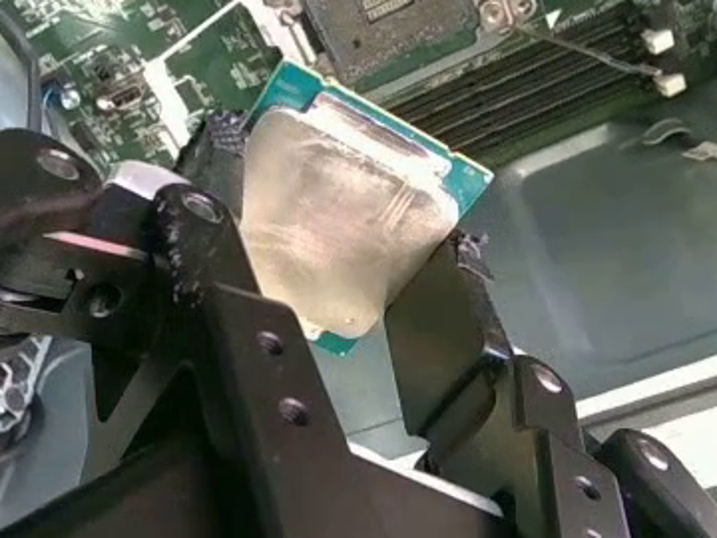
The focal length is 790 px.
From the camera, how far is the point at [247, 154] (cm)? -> 14
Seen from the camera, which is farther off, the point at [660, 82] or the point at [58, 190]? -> point at [660, 82]
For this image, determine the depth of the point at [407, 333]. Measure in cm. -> 15
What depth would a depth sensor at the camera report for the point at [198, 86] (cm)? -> 32
